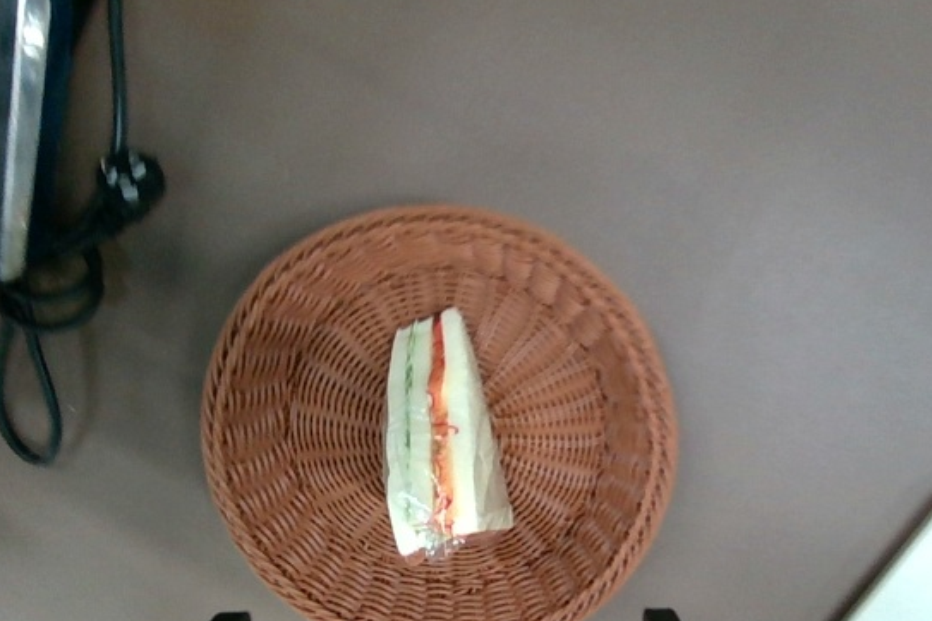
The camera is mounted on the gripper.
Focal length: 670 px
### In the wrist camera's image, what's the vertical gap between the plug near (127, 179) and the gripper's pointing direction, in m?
Up 0.146 m

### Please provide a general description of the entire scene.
The photo looks down on a plain greyish-brown surface with a round, reddish-brown woven basket holding a wrapped sandwich. A black cable with a plug lies at the left beside a dark object with a metallic edge, and part of a pale object is visible in the lower right corner.

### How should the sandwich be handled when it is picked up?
Gently, without squeezing it.

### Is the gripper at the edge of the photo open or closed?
It appears open.

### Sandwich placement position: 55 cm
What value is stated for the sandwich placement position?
The stated sandwich placement position is 55 cm.

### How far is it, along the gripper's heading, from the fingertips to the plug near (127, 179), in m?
0.269 m

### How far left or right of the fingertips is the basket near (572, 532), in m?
Right 0.041 m

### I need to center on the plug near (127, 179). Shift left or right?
Left

